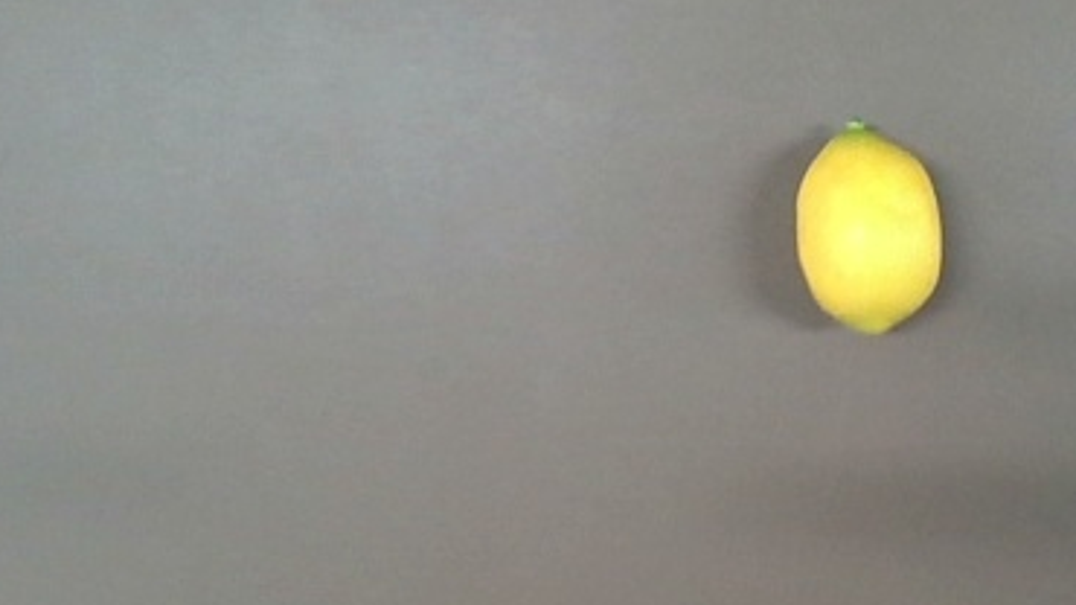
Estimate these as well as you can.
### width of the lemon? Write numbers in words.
sixty-one millimetres

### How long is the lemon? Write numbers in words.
eighty-nine millimetres

